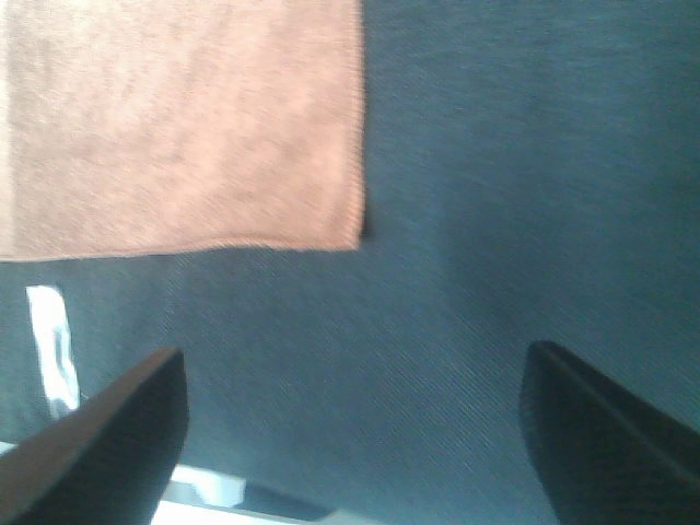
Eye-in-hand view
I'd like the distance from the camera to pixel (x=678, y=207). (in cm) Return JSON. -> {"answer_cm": 20}
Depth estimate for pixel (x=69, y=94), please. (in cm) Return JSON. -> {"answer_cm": 30}
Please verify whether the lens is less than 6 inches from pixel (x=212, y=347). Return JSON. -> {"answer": false}
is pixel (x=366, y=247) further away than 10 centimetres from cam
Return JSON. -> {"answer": true}
